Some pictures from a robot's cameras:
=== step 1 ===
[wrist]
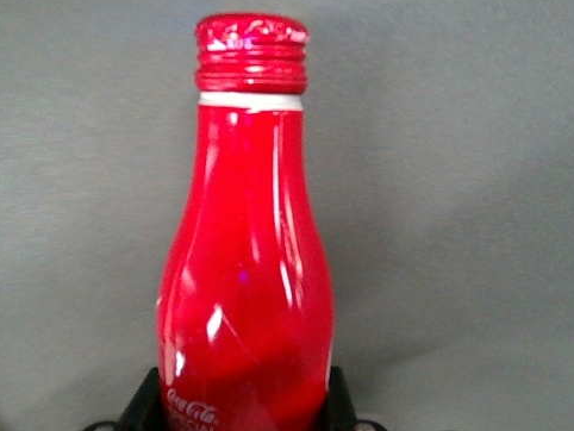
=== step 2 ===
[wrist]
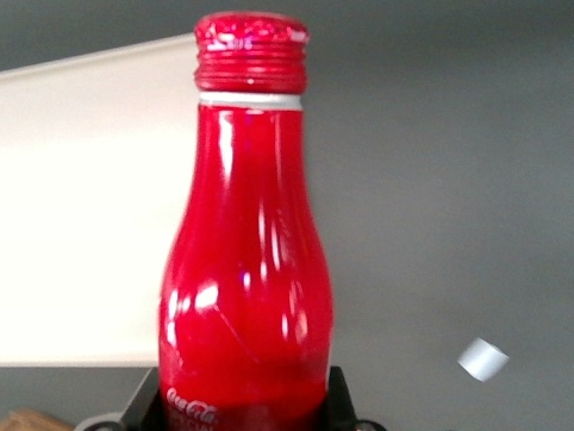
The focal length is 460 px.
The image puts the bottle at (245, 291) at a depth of 4.3 inches.
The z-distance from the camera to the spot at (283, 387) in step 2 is 4.5 inches.
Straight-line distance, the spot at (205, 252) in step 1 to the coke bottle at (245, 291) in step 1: 0.5 inches.
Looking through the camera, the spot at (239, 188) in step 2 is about 4.3 inches away.
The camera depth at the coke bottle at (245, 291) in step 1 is 4.3 inches.
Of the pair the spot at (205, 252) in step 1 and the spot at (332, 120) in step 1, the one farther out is the spot at (332, 120) in step 1.
